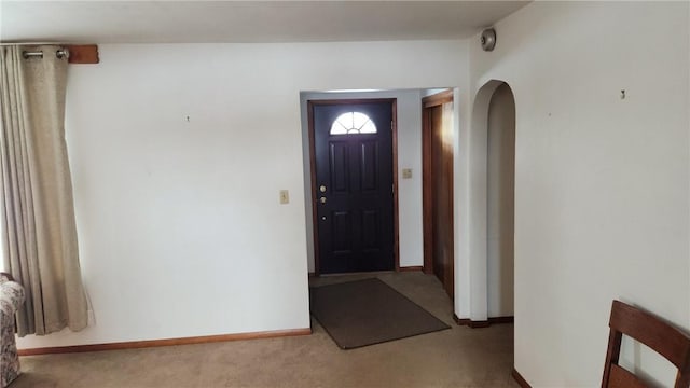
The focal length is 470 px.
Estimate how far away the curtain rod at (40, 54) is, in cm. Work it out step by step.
Edges: (22, 55), (69, 53)
Physical size ≈ 30.9 cm
Size in pixels = √((69 - 22)² + (55 - 53)²) = 47 px
Distance from the camera = focal length × physical size / size in pixels = 470 × 30.9 / 47 = 309.0 cm
